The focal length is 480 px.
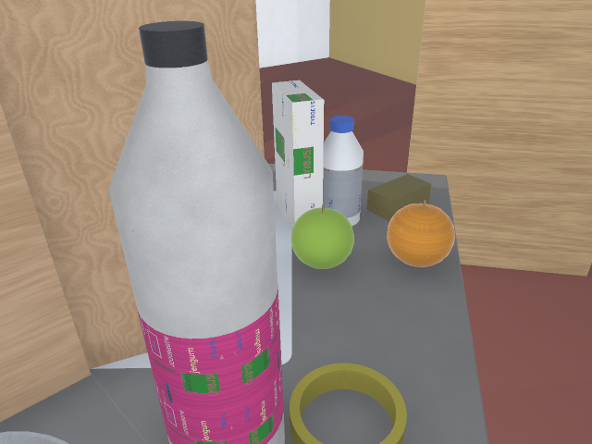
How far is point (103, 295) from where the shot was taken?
422mm

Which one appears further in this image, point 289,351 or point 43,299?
point 289,351

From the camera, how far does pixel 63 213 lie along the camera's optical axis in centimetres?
37.5

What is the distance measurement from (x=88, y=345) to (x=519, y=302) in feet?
4.892

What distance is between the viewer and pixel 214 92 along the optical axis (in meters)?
0.237

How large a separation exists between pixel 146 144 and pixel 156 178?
1.7 centimetres

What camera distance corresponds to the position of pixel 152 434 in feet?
1.288

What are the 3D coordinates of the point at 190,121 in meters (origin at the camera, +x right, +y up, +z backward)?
(-0.050, 0.047, -0.228)

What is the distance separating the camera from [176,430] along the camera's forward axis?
0.322 metres

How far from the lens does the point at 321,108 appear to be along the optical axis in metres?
0.570

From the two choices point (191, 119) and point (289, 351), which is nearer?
point (191, 119)

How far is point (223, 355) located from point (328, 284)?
0.290 m

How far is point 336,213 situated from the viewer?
0.563 metres

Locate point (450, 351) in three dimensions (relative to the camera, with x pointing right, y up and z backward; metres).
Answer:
(0.148, -0.124, -0.465)

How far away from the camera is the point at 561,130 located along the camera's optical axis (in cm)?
147.6

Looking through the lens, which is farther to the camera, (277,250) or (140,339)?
(277,250)

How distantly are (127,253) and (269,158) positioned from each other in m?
2.437
